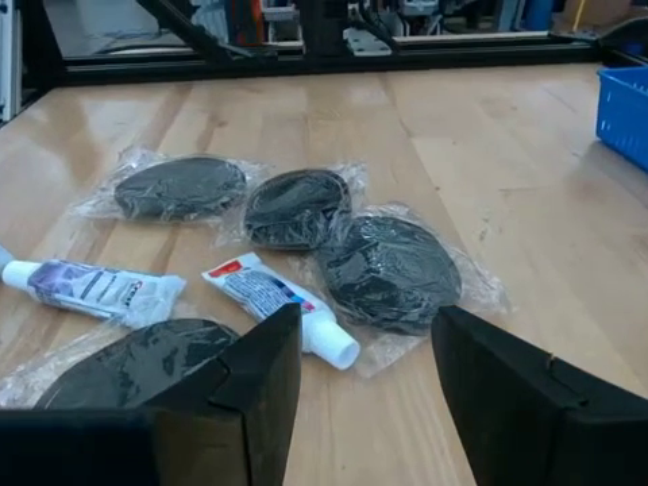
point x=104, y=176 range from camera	366 millimeters.
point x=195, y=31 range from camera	540 millimeters.
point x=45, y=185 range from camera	355 millimeters.
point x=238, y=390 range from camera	65 millimeters.
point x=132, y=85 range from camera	544 millimeters.
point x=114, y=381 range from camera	192 millimeters.
